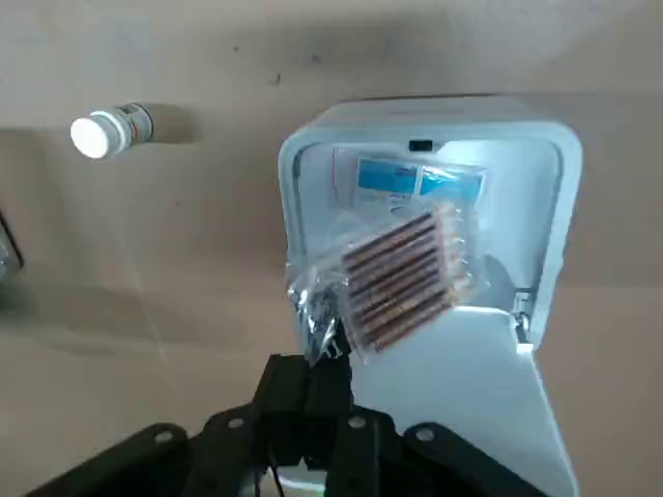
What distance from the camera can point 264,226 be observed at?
0.372m

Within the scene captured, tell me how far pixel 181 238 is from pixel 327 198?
20.0cm

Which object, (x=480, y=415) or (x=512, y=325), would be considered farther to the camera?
(x=512, y=325)

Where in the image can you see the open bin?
(435, 111)

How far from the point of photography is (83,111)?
0.347 m

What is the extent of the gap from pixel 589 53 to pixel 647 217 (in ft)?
0.448

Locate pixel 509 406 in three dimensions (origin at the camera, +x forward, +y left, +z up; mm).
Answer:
(201, -88, -78)

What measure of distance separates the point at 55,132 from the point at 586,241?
0.473 m

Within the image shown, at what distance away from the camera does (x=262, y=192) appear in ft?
1.165

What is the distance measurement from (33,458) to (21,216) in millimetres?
493

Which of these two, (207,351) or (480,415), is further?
(207,351)

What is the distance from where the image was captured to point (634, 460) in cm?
43.4

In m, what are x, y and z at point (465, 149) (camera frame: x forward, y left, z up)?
(0.258, -0.085, 0.067)

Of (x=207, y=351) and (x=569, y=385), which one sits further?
(x=207, y=351)

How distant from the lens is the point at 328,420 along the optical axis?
0.109 meters

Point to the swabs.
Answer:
(405, 281)

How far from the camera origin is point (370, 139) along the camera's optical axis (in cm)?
20.0

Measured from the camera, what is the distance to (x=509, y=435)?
0.611 feet

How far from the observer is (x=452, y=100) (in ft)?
0.911
